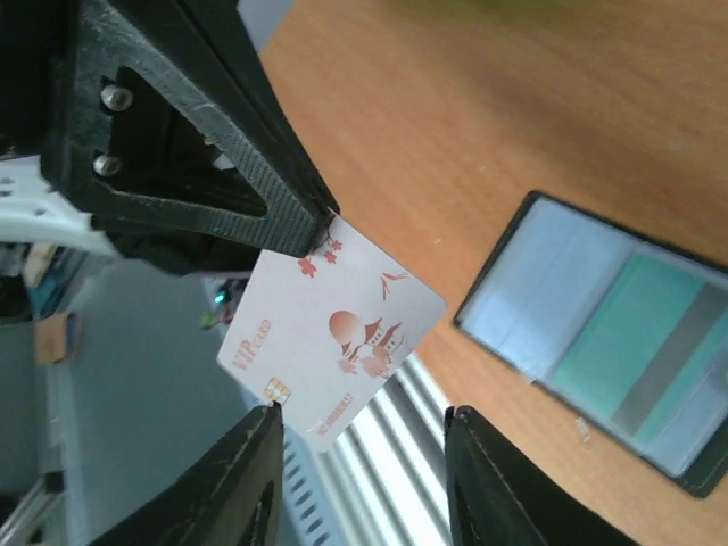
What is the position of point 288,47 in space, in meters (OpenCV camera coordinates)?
(-0.083, -0.255, 0.511)

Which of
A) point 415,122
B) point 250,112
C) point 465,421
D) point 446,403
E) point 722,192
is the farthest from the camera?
point 415,122

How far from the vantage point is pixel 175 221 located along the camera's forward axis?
0.420 feet

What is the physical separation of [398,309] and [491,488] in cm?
5.9

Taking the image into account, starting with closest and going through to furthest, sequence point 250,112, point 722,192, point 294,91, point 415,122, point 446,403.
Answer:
point 250,112, point 722,192, point 446,403, point 415,122, point 294,91

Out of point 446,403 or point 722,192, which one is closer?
point 722,192

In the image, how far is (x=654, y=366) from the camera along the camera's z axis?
8.70 inches

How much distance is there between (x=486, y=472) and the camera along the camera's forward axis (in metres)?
0.067

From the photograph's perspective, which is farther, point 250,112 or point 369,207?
point 369,207

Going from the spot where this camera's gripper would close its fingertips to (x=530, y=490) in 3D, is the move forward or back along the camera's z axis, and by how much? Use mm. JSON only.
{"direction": "back", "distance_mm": 37}

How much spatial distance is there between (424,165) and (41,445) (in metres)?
0.746

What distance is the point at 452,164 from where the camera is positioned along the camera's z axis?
33.5 centimetres

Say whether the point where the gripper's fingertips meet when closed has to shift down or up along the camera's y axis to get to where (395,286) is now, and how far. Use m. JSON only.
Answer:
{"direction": "up", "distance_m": 0.030}

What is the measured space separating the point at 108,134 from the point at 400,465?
0.898 feet

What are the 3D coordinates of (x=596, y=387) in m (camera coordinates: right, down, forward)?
(0.126, 0.063, 0.237)

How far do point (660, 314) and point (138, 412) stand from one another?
547mm

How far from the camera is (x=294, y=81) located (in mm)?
489

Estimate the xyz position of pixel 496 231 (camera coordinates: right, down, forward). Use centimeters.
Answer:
(9.1, -2.6, 30.1)

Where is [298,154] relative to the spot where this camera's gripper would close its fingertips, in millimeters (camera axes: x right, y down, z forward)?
(-18, -65, 26)

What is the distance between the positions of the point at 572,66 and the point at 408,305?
0.848ft

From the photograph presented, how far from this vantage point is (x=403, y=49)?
0.393 metres

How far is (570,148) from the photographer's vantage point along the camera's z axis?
28.1cm

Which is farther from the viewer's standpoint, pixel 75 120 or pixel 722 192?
pixel 722 192

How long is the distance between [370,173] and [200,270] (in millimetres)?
170

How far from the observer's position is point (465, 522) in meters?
0.080

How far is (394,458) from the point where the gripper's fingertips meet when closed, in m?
0.240

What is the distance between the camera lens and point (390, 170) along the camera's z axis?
37.3 cm
